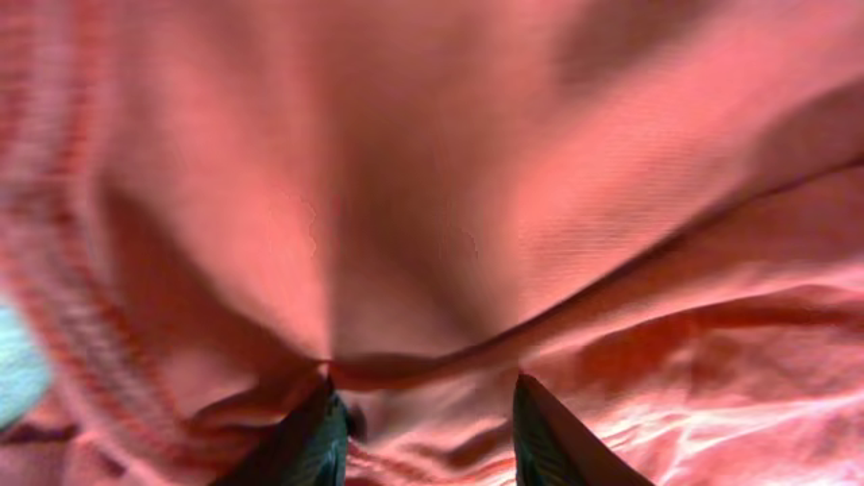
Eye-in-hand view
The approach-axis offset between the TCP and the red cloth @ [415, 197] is 1.5 cm.
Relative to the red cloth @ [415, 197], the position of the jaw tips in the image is lower.
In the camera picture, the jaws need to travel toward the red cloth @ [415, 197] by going up.
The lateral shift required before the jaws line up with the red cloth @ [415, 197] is 0.3 cm left.
